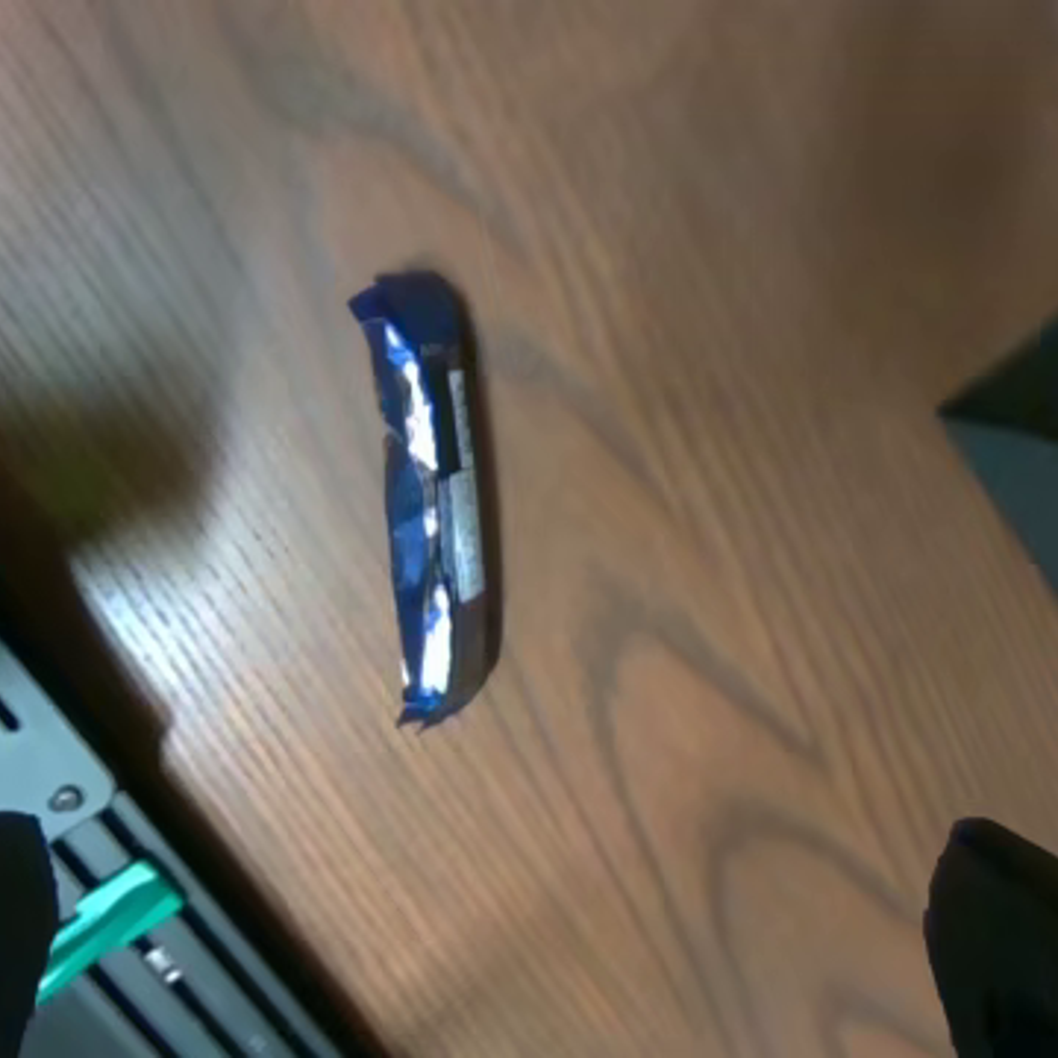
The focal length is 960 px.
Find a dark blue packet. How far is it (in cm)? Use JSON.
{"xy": [407, 312], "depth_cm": 29.3}
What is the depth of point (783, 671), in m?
0.35
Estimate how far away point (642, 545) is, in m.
0.33
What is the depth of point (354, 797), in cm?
34.7
